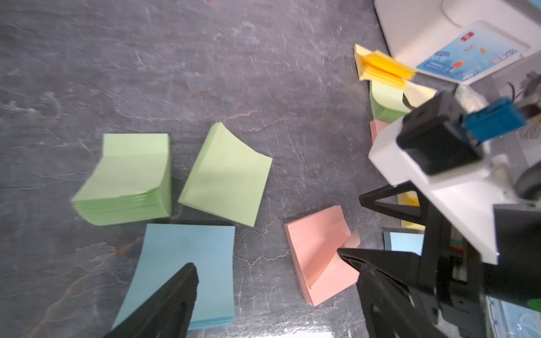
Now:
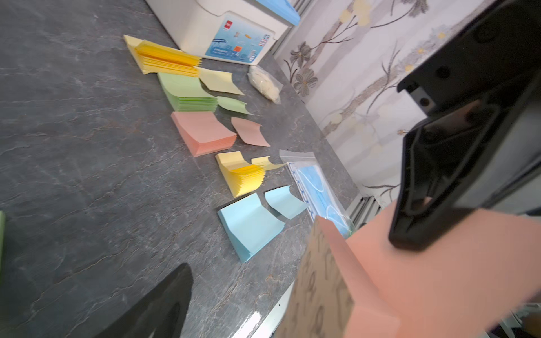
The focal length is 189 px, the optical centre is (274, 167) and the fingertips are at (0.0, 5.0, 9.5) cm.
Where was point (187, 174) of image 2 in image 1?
[368, 182]
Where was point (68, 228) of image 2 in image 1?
[291, 185]
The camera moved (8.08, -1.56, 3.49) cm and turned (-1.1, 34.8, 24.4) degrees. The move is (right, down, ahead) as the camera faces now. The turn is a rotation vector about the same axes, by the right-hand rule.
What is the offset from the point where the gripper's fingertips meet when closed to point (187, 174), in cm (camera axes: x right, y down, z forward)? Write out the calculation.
Same point in image 1: (368, 182)
Lens distortion: small
Without the rotation = (368, 182) rotated by (1.1, -34.8, -24.4) degrees = (247, 164)
Disparity in x = 247 - 187 = 60 px
Pixels from centre = 247 - 274 = -27 px
Depth = (focal length * move right - pixels from centre * move ahead) / disparity = (189 * 8.08 - (-27) * 3.49) / 60 = (1527.12 - (-94.23)) / 60 = 1621.35 / 60 = 27.0 cm
Right of the camera = (x - centre x) * depth / focal length = (187 - 274) * 27.0 / 189 = -12.4 cm
Down from the camera = (y - centre y) * depth / focal length = (174 - 167) * 27.0 / 189 = 1.0 cm
From the fingertips = (right, down, depth) - fingertips = (-12.4, 1.0, 27.0) - (0.0, 5.0, 9.5) = (-12.4, -4.0, 17.5) cm
Would the fingertips close on that exact spot? no
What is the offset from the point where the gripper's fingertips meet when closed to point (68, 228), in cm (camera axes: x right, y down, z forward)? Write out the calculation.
Same point in image 1: (291, 185)
Lens distortion: small
Without the rotation = (291, 185) rotated by (1.1, -34.8, -24.4) degrees = (177, 201)
Disparity in x = 177 - 68 = 109 px
Pixels from centre = 177 - 274 = -97 px
Depth = (focal length * move right - pixels from centre * move ahead) / disparity = (189 * 8.08 - (-97) * 3.49) / 109 = (1527.12 - (-338.53)) / 109 = 1865.65 / 109 = 17.1 cm
Right of the camera ~ -18.8 cm
Down from the camera ~ 5.2 cm
From the fingertips = (right, down, depth) - fingertips = (-18.8, 5.2, 17.1) - (0.0, 5.0, 9.5) = (-18.8, 0.2, 7.6) cm
Would the fingertips close on that exact spot? no
